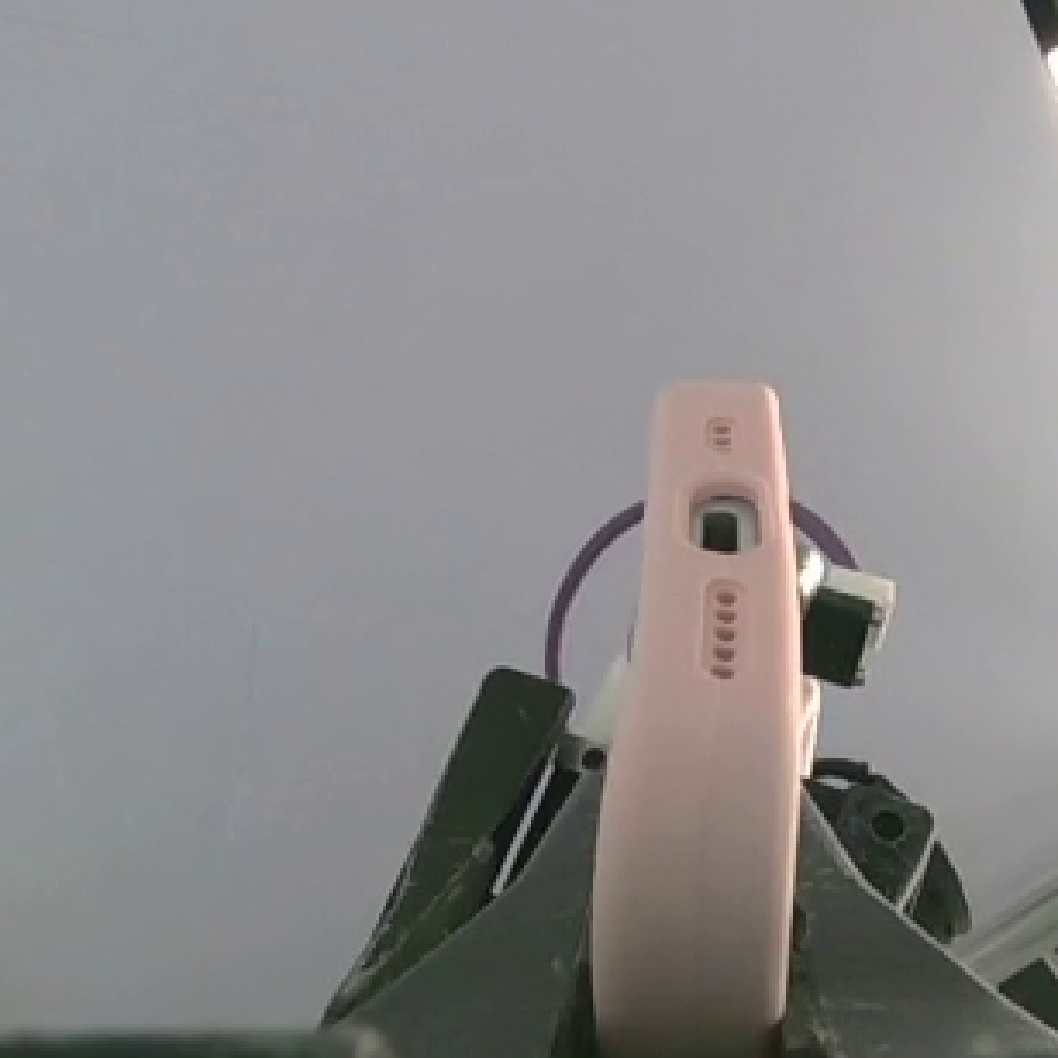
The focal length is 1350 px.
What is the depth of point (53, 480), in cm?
77.7
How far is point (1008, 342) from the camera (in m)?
0.906
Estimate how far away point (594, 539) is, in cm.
84.3
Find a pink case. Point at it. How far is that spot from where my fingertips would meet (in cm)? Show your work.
Where the fingertips would meet: pixel (691, 790), depth ~ 14.9 cm
Pink case: pixel (708, 749), depth ~ 9.2 cm
Ahead = object depth - fingertip depth = 9.2 - 14.9 = -5.7 cm
Right of the fingertips ~ 0.2 cm
Down from the fingertips ~ -1.0 cm
Straight-line distance = sqrt(ahead**2 + right**2 + down**2) = sqrt((-5.7)**2 + 0.2**2 + (-1.0)**2) = 5.8 cm
